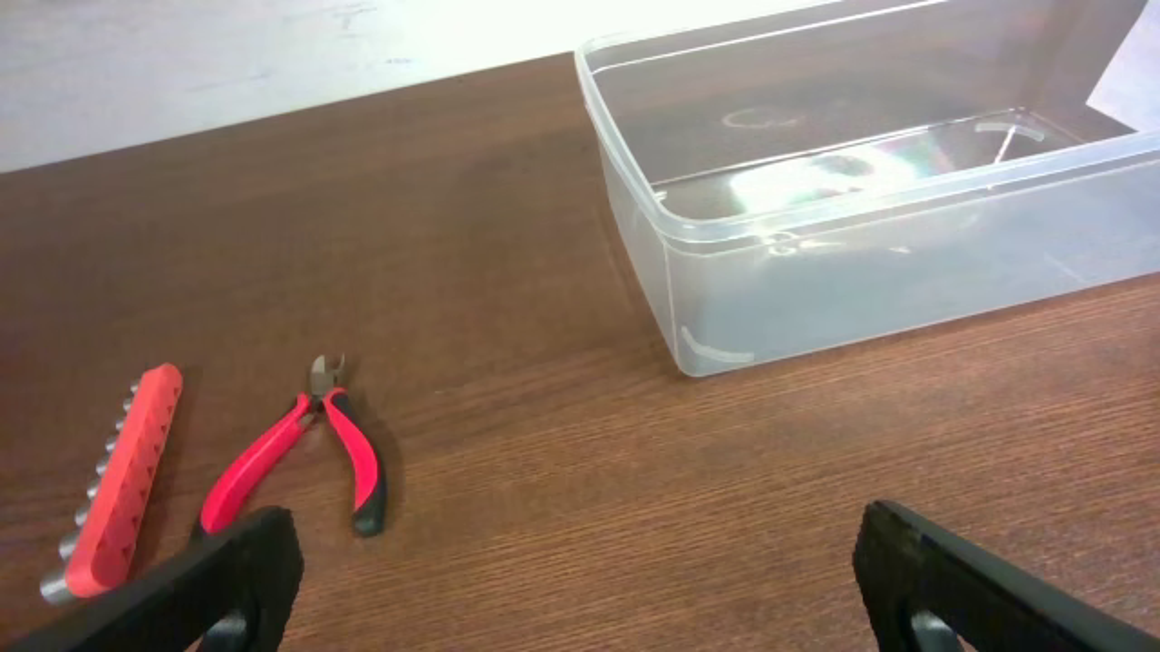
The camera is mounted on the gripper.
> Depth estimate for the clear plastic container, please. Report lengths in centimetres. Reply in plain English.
It's about 37.6 centimeters away.
